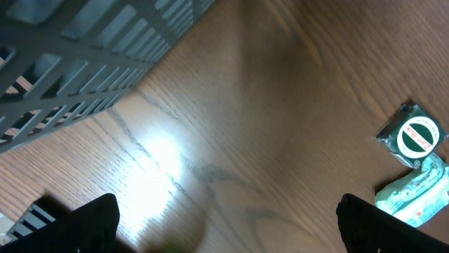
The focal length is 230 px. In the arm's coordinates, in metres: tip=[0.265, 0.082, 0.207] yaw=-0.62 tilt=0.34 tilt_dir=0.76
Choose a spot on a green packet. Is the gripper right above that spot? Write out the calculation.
Green packet: pixel (412, 133)
Going straight down, the gripper lands at: (214, 132)
Gap right in the image ~ 0.259 m
Gap up in the image ~ 0.003 m
Image right, in the arm's axes = (cos(yaw), sin(yaw)) = (cos(-0.62), sin(-0.62)) = (0.814, -0.581)
Image up, in the arm's axes = (-sin(yaw), cos(yaw)) = (0.581, 0.814)
Move = gap right * image right + gap up * image up = 0.259 * (0.814, -0.581) + 0.003 * (0.581, 0.814) = (0.213, -0.148) m
Target = tip + move = (0.265, 0.082) + (0.213, -0.148) = (0.478, -0.066) m
Length of the move = sqrt(0.213**2 + (-0.148)**2) = 0.259 m
Lined up (within 0.02 m)? 0.259 >= 0.02, so no
